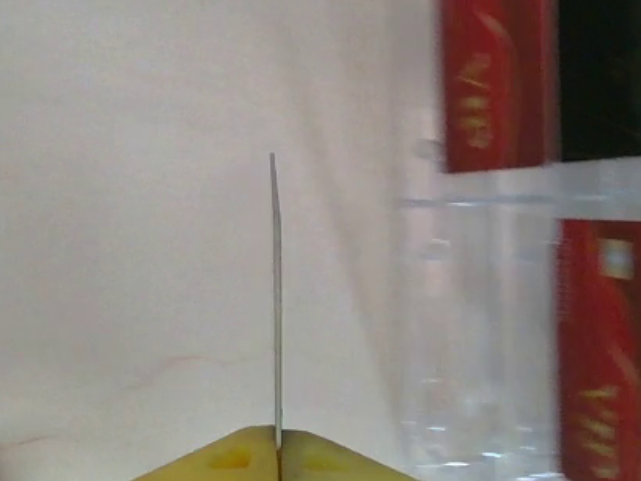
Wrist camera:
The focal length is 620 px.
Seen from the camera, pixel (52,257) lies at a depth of 8.3 in.
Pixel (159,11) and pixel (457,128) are 4.3 in apart.
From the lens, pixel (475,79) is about 8.0 in away.
